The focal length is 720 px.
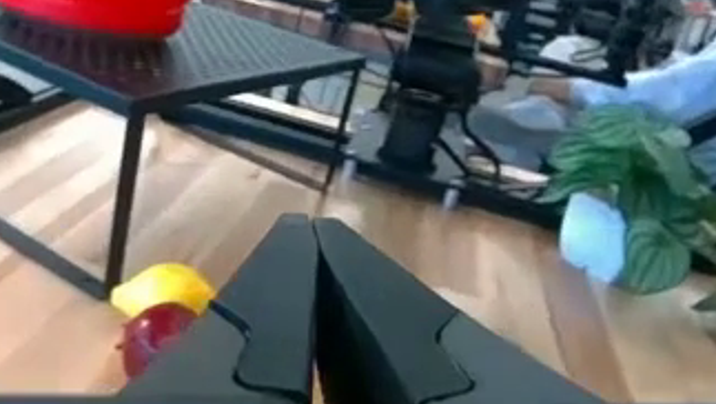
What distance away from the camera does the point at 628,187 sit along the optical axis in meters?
0.635

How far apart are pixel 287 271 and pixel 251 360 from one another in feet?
0.069

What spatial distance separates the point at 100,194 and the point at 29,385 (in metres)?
0.251

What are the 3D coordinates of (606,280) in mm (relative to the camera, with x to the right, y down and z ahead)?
(219, 69, 698)

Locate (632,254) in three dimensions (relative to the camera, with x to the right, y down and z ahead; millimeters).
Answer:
(207, 38, 596)

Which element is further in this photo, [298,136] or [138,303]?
[298,136]

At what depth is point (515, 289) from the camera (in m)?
0.631

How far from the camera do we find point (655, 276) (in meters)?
0.594

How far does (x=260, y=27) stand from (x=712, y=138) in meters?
0.443

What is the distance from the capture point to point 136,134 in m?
0.406

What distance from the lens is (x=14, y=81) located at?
663mm

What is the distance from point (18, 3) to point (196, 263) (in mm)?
224

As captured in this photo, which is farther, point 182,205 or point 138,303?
point 182,205

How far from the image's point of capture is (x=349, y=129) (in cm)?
84.3

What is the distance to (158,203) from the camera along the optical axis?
60.0 centimetres

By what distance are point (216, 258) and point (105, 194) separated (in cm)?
12.4

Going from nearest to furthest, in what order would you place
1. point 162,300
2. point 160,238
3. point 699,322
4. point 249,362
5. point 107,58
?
1. point 249,362
2. point 162,300
3. point 107,58
4. point 160,238
5. point 699,322

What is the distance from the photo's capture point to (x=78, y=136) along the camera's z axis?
681 mm

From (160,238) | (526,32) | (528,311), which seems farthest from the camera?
(526,32)

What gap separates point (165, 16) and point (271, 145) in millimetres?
336

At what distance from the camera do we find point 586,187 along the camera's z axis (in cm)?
65.1

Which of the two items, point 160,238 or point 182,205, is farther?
point 182,205

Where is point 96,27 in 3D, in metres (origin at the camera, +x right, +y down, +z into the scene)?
(-0.178, -0.119, 0.463)
